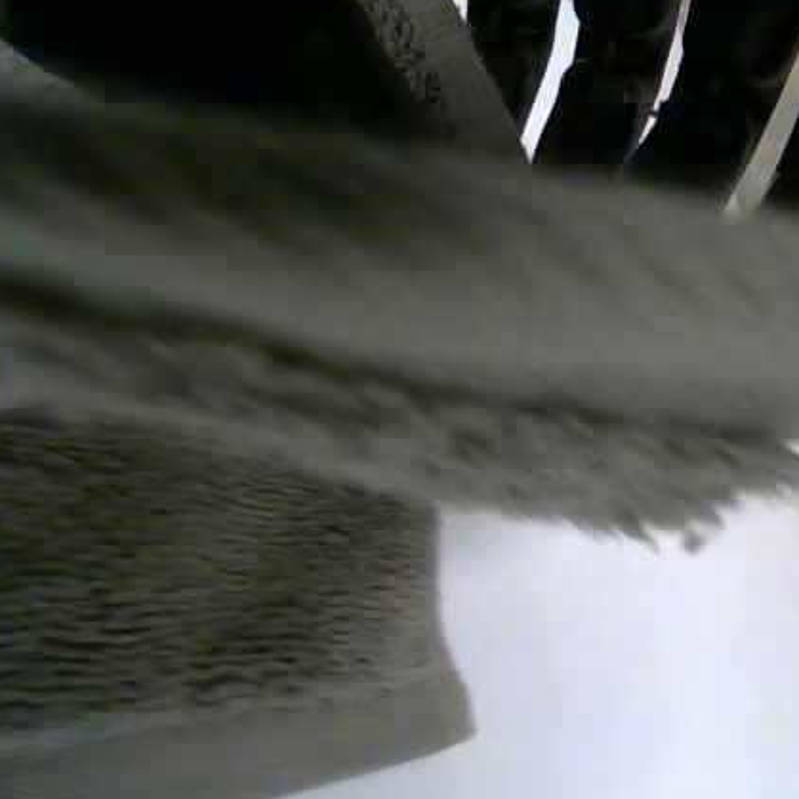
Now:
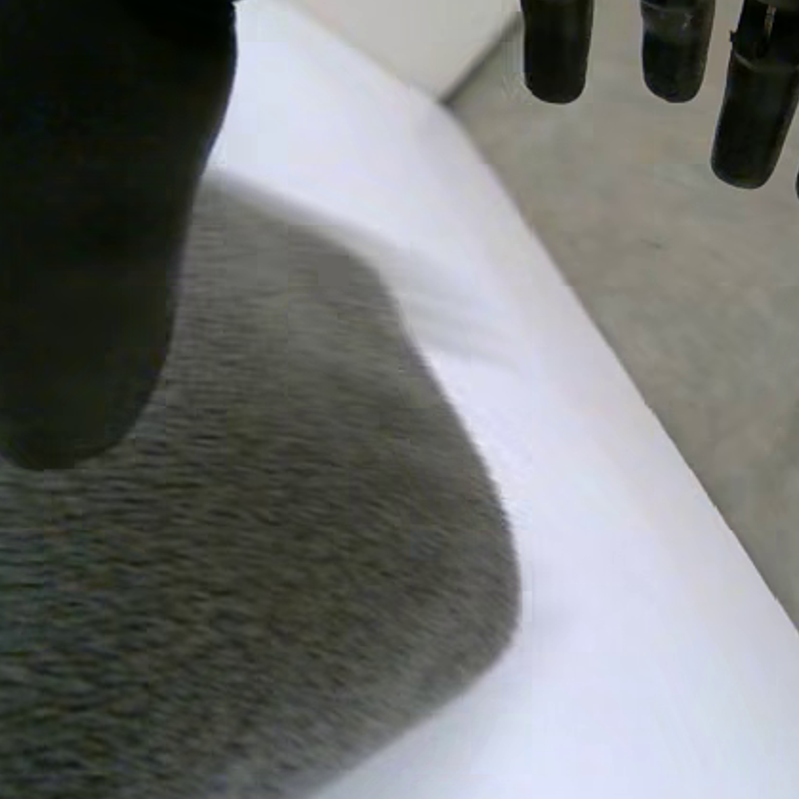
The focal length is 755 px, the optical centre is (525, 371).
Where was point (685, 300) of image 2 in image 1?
out of view
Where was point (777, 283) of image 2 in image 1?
out of view
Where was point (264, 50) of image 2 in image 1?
out of view
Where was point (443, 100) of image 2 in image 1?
out of view
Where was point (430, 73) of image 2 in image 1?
out of view
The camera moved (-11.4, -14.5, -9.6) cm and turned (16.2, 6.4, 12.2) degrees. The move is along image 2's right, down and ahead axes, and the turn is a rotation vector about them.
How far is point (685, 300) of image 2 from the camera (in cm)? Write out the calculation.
In image 1: out of view, so can't triangulate
Estimated depth ≈ 73.4 cm
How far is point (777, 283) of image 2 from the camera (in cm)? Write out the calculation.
In image 1: out of view, so can't triangulate
Estimated depth ≈ 68.4 cm
